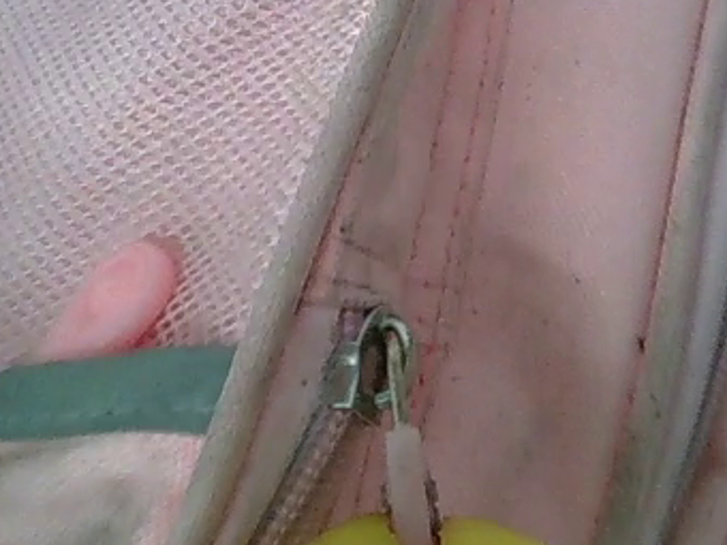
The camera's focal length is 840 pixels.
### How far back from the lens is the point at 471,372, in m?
0.126 m

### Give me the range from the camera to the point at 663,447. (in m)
0.118 m

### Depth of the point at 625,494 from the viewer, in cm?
11.8 cm

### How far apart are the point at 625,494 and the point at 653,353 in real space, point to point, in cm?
2.0 cm

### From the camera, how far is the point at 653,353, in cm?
11.8 cm

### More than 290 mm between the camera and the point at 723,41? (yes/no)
No

